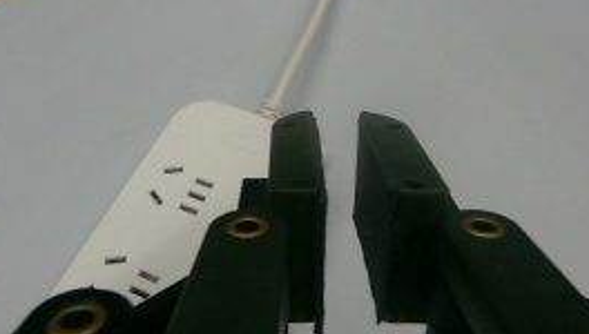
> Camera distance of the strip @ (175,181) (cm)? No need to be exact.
20 cm
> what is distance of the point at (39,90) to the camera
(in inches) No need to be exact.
10 in
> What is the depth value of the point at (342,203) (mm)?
225 mm
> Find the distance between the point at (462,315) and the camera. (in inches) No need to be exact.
3 in
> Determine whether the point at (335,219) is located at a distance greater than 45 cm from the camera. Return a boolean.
false
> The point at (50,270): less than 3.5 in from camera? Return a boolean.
false
